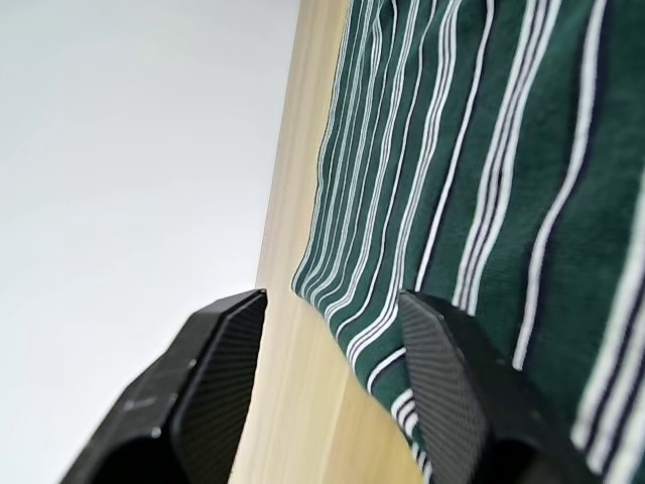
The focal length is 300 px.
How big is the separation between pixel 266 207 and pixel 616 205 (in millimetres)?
495

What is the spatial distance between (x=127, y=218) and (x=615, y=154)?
0.539m

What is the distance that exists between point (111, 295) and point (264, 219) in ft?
0.876

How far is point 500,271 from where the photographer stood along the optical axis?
97 mm

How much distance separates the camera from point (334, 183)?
0.265 metres

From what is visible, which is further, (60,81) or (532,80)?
(60,81)

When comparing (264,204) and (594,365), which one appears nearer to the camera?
(594,365)

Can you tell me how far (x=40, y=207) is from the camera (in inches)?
16.71

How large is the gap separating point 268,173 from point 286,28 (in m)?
0.222

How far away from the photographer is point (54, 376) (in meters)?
0.478

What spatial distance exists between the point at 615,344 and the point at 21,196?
0.605 meters

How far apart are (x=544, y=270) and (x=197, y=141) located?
50.3 cm

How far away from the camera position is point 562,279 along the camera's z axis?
0.081 metres

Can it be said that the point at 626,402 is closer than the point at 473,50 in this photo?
Yes

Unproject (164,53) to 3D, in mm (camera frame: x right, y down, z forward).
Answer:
(-230, -296, 434)

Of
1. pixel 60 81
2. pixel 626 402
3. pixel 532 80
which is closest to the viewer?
pixel 626 402

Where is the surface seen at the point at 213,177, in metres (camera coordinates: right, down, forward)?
(-0.182, -0.135, 0.491)

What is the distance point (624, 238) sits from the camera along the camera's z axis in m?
0.070

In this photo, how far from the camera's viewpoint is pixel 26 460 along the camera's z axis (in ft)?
1.600

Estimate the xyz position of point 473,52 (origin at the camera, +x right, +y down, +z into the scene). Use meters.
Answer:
(0.058, -0.083, 0.121)

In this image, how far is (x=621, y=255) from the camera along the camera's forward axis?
0.231 feet

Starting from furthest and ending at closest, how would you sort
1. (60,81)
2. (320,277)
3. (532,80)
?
(60,81)
(320,277)
(532,80)

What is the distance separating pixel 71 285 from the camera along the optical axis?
458 millimetres
